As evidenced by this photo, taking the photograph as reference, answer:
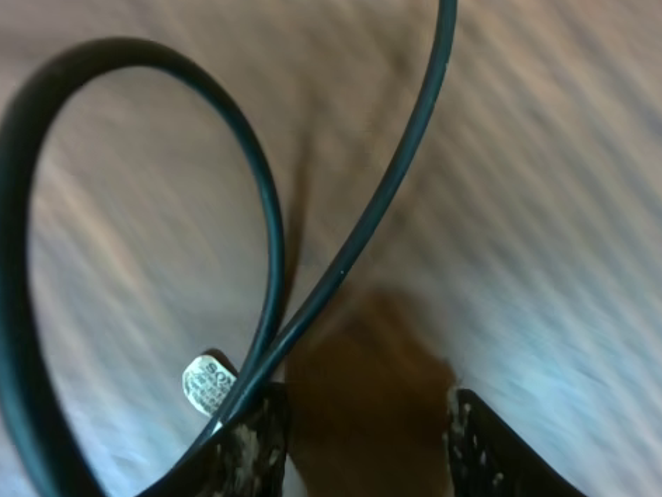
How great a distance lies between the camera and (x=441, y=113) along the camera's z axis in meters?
0.099

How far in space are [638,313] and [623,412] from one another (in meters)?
0.022

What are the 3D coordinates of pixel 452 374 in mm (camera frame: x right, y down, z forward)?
(27, 28, 98)

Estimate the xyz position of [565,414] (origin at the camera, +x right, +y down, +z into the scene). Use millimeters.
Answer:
(52, 37, 96)

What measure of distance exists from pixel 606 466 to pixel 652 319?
0.113ft

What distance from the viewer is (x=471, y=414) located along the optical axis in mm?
78

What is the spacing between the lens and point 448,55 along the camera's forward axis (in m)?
0.099

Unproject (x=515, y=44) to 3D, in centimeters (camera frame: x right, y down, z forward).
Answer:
(4.1, -4.6, 9.8)

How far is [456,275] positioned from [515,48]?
0.053 m

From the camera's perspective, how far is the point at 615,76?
0.316 feet

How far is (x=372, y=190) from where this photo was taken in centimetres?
10.0

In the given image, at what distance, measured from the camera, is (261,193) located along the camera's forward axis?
10.1 cm

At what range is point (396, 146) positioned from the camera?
0.100 metres

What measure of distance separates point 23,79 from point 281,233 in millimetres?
67

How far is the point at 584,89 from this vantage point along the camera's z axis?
9.7cm

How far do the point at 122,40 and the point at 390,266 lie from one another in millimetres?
76

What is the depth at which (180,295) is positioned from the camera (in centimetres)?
10.4

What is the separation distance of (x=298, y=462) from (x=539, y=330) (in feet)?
0.199
